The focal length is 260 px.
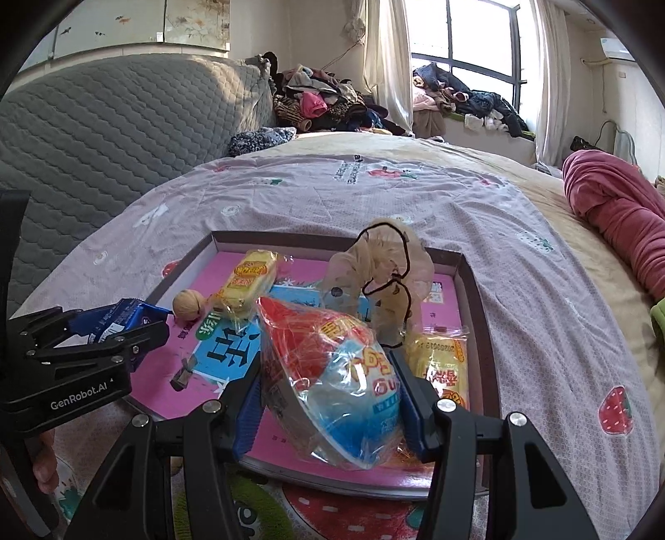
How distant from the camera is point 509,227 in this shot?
1.131 feet

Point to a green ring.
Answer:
(245, 515)

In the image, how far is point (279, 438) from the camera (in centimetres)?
14.5

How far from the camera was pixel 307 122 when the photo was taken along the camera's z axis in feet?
4.316

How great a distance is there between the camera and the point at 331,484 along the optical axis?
116 mm

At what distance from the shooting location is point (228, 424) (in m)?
0.068

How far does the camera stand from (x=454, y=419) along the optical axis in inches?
2.55

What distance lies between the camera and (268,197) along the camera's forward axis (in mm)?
419

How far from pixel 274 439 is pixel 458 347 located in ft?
0.446

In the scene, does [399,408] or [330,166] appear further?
[330,166]

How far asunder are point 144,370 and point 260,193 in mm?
364

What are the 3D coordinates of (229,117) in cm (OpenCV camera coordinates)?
(-46.2, -79.3, 90.6)

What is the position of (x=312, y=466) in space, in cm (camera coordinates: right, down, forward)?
(-1.1, 10.9, 13.1)

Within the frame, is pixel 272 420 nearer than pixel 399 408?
No

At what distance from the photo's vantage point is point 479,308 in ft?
0.618

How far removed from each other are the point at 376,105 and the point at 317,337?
2170mm

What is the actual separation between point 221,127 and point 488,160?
1.209 meters

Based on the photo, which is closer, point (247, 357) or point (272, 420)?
point (272, 420)
